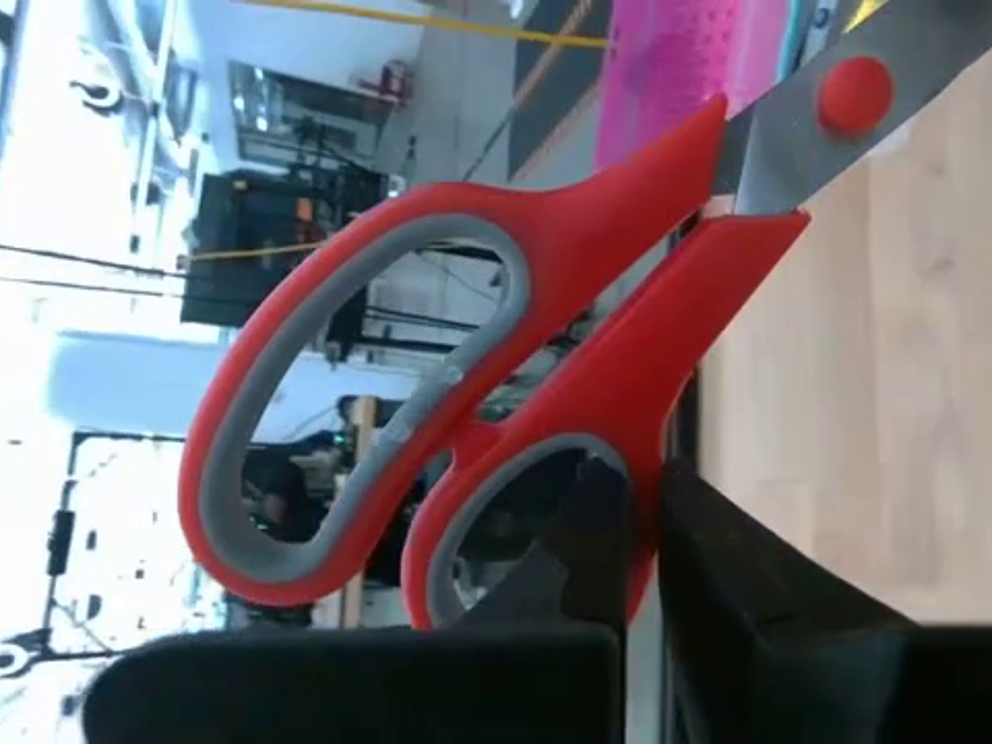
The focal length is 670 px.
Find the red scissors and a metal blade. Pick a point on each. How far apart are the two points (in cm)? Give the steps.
Red scissors: pixel (569, 234), depth ≈ 9.2 cm
Metal blade: pixel (928, 38), depth ≈ 9.4 cm
Offset in the image plane ≈ 5.8 cm
Depth offset = 9.4 − 9.2 = 0.2 cm
Distance = √(offset in the image plane² + depth offset²) = √(5.8² + 0.2²) = 5.8 cm
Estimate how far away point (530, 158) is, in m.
3.577
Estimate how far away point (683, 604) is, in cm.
8.1
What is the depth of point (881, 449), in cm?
33.7
